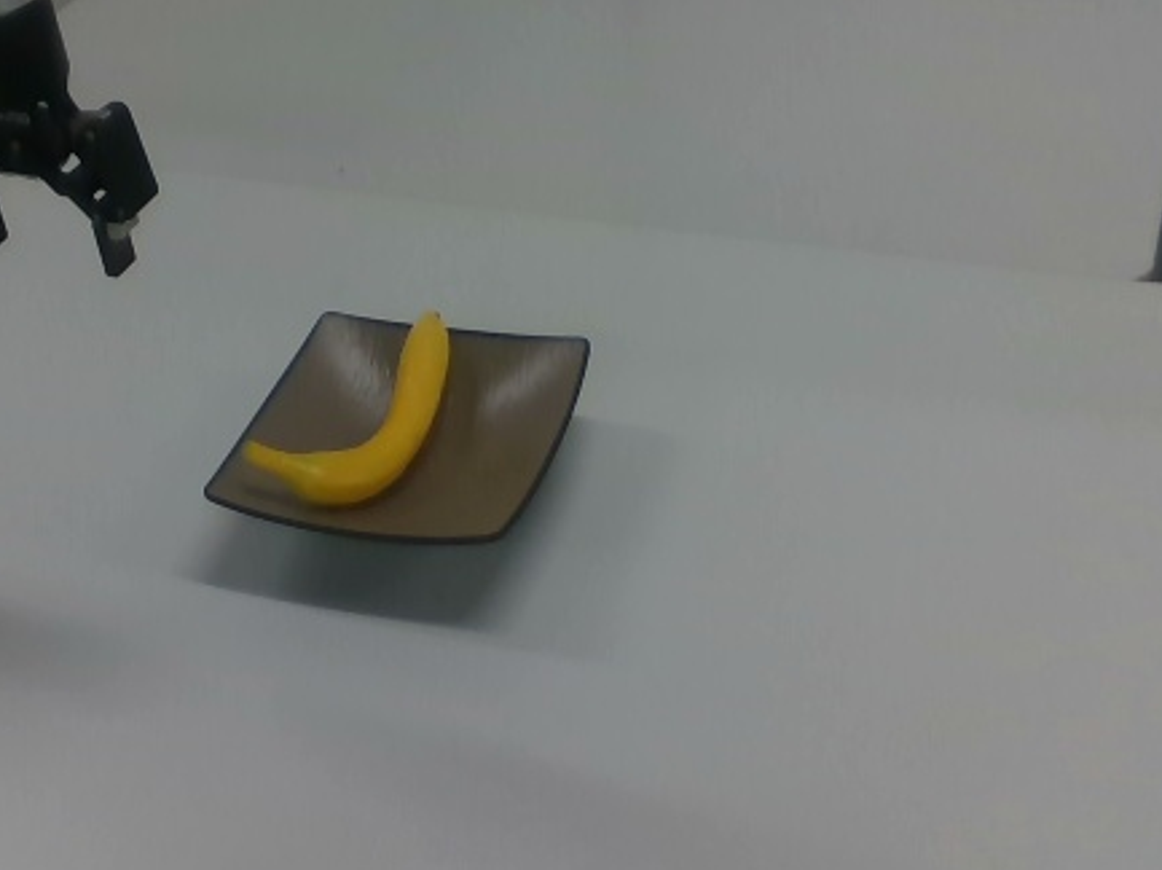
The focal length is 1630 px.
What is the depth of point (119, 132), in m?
0.869
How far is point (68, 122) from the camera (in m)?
0.870
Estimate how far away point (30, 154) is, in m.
0.876
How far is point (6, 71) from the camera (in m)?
0.840
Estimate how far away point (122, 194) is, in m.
0.874
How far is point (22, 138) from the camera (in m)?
0.877
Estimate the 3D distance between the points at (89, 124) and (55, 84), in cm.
3.2
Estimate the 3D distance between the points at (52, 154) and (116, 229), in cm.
5.4
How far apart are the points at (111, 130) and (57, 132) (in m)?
0.031
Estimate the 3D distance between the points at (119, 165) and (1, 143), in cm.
7.4
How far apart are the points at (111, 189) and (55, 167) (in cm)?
3.5
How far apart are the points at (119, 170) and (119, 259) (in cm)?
6.5
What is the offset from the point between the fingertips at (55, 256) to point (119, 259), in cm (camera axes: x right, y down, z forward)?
4.3, 0.2, -3.3
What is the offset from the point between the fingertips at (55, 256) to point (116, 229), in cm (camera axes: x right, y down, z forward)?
4.4, -1.4, -4.6
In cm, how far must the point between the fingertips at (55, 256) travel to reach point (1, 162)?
7.1
